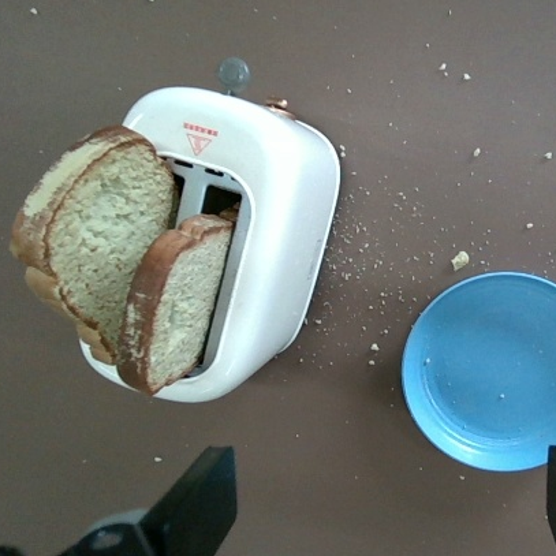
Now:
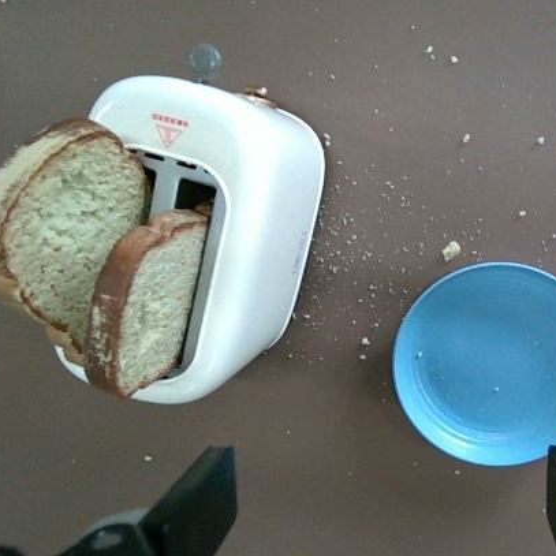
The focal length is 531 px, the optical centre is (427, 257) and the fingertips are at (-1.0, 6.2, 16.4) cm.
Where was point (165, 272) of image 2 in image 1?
[194, 273]
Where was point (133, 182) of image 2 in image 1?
[163, 187]
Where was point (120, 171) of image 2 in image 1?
[152, 177]
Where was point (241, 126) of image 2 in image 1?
[266, 136]
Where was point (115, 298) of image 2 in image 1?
[149, 297]
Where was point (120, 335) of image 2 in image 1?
[153, 332]
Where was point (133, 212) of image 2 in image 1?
[161, 216]
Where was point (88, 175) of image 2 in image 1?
[124, 180]
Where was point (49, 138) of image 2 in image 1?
[92, 144]
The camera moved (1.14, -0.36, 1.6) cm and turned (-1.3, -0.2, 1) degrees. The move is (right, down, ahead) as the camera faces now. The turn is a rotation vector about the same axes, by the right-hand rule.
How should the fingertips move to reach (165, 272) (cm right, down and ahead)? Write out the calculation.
In image 1: (194, 273)
Lens distortion: small
Corrected for the turn = (194, 273) rotated by (1.3, 0.2, -1) degrees = (197, 265)
Shift in x = 197 - 165 = 32 px
Pixels from centre = 197 - 427 = -230 px
Depth = (focal length * move right - pixels from centre * move ahead) / shift = (531 * 1.14 - (-230) * 1.6) / 32 = (605.34 - (-368)) / 32 = 973.34 / 32 = 30.4 cm
Right of the camera = (x - centre x) * depth / focal length = (165 - 427) * 30.4 / 531 = -15.0 cm
Down from the camera = (y - centre y) * depth / focal length = (272 - 257) * 30.4 / 531 = 0.9 cm
From the fingertips = (right, down, depth) - fingertips = (-15.0, 0.9, 30.4) - (-1.0, 6.2, 16.4) = (-14.0, -5.3, 14.0) cm
Would closing now pinch that exact spot? no
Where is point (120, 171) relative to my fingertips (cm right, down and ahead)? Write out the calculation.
In image 1: (152, 177)
Lens distortion: small
Corrected for the turn = (152, 177) rotated by (1.3, 0.2, -1) degrees = (152, 170)
Shift in x = 152 - 120 = 32 px
Pixels from centre = 152 - 427 = -275 px
Depth = (focal length * move right - pixels from centre * move ahead) / shift = (531 * 1.14 - (-275) * 1.6) / 32 = (605.34 - (-440)) / 32 = 1045.34 / 32 = 32.7 cm
Right of the camera ≈ -19.1 cm
Down from the camera ≈ -5.3 cm
From the fingertips = (right, down, depth) - fingertips = (-19.1, -5.3, 32.7) - (-1.0, 6.2, 16.4) = (-18.1, -11.5, 16.3) cm
Would closing now pinch that exact spot? no
